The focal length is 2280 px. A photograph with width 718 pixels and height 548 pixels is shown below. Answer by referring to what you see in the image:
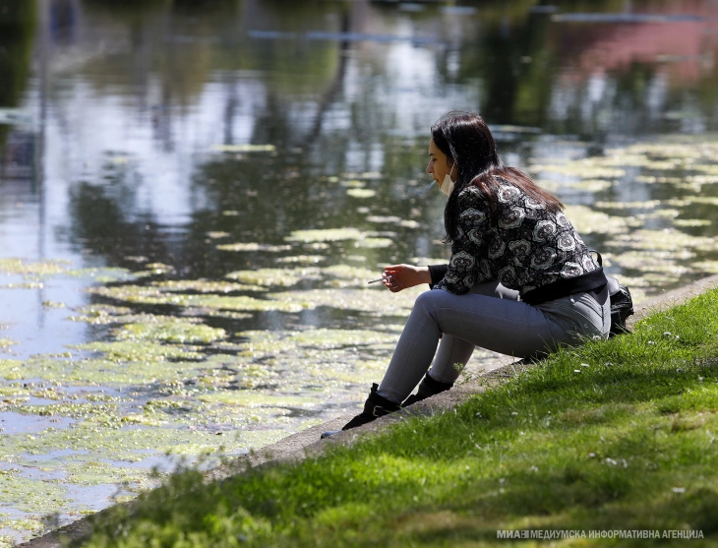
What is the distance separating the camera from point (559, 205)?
30.6 feet

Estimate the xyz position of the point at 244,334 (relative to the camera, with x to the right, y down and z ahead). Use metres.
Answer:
(-0.68, 0.36, 13.55)

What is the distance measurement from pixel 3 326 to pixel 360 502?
7.46 meters

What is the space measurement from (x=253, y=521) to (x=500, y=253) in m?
3.17

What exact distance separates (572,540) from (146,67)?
116 feet

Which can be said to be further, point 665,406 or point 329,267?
point 329,267

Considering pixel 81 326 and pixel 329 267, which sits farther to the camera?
pixel 329 267

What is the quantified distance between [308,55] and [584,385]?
122 ft

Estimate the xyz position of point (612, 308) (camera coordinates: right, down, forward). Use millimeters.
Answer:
(1093, 149, 9852)

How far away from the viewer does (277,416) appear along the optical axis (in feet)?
36.3

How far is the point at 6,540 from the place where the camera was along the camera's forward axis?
8219mm

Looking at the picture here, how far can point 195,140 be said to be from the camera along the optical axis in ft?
90.3

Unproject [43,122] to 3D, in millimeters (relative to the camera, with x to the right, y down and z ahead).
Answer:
(-3965, -1905, 28703)

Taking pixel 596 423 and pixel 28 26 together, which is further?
pixel 28 26

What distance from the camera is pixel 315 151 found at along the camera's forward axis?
86.9 feet

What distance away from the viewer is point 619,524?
5.84 metres

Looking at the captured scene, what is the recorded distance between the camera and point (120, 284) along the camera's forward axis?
15.4 metres

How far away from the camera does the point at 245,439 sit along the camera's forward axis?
1047cm

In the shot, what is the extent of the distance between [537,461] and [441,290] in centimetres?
205

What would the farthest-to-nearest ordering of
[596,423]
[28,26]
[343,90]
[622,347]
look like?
[28,26] → [343,90] → [622,347] → [596,423]

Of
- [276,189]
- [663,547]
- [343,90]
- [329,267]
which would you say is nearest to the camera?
[663,547]

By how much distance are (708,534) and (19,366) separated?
7.13 metres

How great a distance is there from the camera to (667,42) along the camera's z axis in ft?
185
